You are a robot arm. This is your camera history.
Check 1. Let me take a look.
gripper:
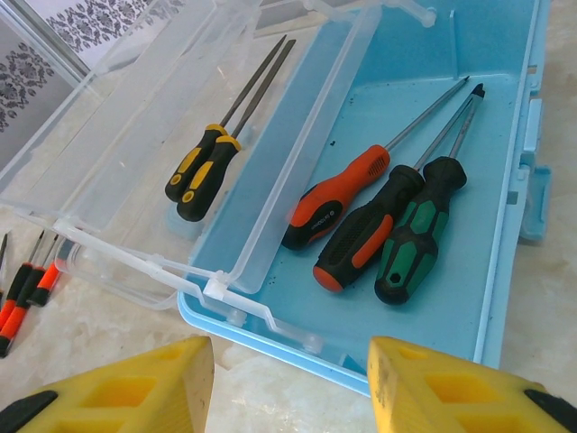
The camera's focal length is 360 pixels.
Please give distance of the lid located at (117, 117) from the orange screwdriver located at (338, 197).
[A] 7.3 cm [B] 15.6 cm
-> B
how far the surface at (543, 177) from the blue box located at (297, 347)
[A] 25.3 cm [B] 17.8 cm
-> B
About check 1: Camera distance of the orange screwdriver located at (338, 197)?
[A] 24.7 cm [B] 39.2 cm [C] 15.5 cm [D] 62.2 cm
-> A
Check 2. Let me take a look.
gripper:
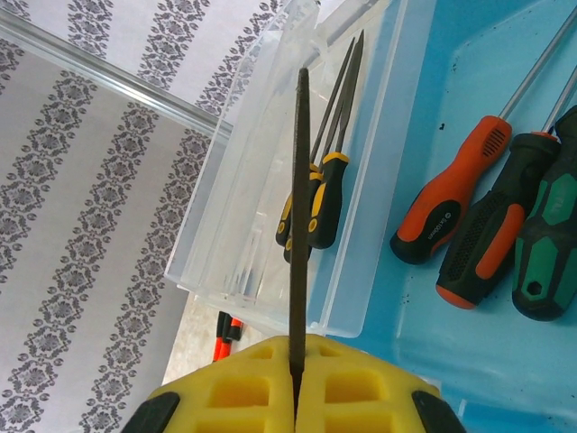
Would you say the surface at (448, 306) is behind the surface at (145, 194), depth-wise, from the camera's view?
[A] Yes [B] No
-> B
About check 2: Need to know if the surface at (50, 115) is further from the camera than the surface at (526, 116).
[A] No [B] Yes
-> B
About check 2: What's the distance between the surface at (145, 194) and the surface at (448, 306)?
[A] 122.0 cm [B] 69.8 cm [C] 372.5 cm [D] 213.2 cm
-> B
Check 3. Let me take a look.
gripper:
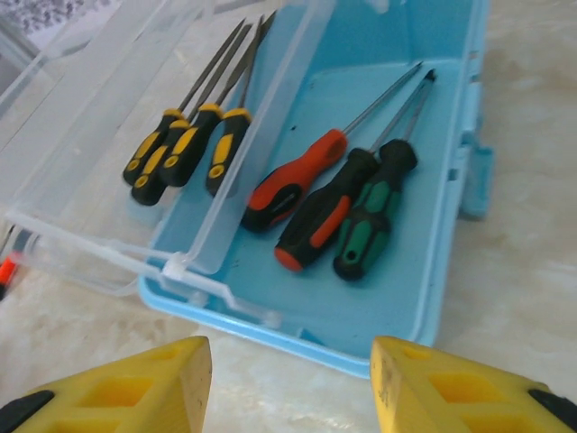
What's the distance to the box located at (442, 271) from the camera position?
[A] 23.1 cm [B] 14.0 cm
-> B
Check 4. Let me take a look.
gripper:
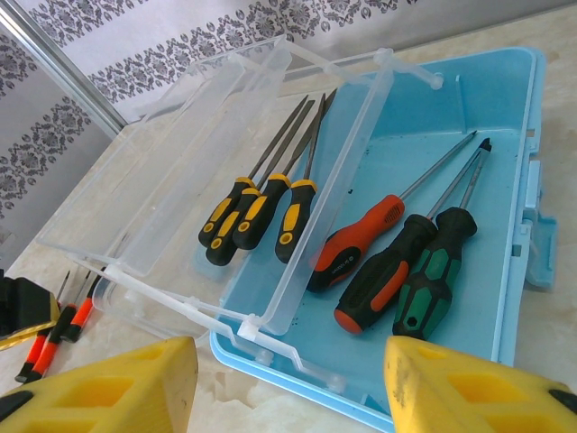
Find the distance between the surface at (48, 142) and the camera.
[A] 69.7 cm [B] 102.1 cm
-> A
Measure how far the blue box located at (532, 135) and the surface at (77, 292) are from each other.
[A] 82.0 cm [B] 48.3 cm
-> B
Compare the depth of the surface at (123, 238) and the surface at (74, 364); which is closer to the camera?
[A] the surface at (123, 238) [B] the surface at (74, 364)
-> A
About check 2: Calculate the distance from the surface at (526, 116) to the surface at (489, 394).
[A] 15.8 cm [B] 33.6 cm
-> A
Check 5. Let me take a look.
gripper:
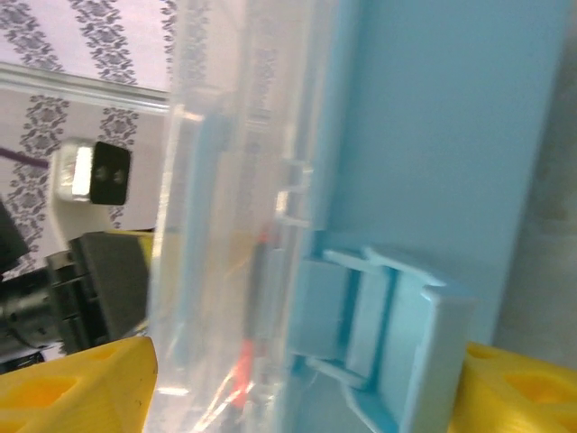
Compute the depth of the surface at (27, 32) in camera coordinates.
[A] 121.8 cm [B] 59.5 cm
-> B
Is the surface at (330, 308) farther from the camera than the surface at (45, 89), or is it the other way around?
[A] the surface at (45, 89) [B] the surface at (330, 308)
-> A
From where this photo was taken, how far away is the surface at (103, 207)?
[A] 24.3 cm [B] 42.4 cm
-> A
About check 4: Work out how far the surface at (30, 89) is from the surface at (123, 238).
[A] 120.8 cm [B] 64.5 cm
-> B
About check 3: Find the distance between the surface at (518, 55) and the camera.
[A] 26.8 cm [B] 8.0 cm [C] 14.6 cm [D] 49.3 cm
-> A
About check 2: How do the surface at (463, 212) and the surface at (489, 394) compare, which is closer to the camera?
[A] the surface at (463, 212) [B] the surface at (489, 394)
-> B
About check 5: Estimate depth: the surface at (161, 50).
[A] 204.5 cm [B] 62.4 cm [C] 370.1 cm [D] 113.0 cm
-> B
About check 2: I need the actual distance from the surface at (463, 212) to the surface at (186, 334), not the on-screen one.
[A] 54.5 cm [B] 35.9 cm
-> A
